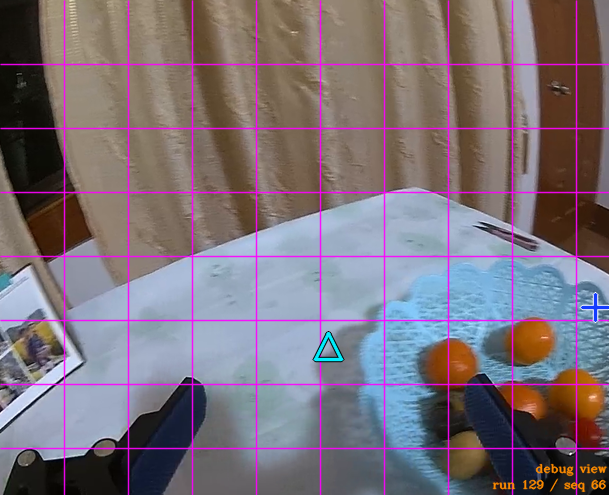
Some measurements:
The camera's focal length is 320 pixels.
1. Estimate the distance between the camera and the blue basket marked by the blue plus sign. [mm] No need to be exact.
Roughly 174 mm.
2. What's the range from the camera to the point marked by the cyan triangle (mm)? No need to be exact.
Depth: 275 mm.
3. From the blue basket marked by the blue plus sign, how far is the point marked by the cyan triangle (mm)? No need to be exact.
It comes to 236 mm.
